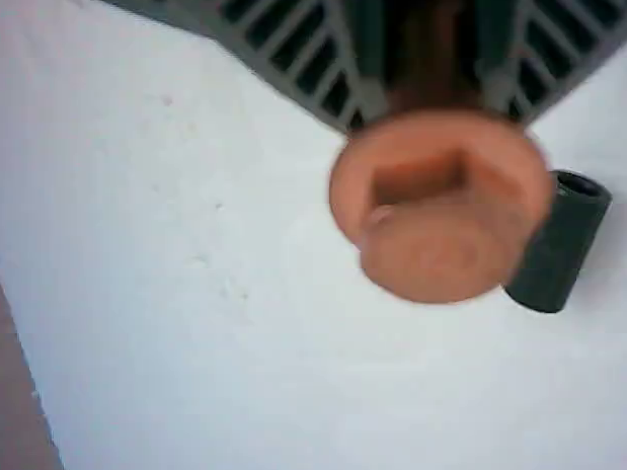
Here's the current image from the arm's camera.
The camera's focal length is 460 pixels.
the surface at (70, 374) camera range: 8 inches
the surface at (120, 341) camera range: 8 inches
the surface at (80, 155) camera range: 8 inches
the surface at (207, 394) camera range: 9 inches
the surface at (154, 316) camera range: 8 inches
the surface at (238, 294) camera range: 9 inches
